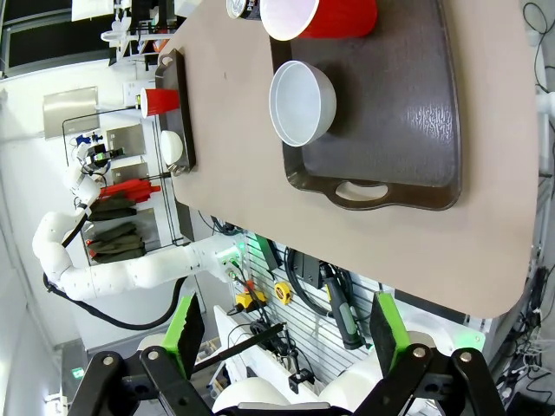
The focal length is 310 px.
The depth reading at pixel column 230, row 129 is 674 millimetres.
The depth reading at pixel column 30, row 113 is 2754 millimetres.
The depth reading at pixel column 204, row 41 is 686 millimetres.
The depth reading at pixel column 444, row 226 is 314 millimetres.
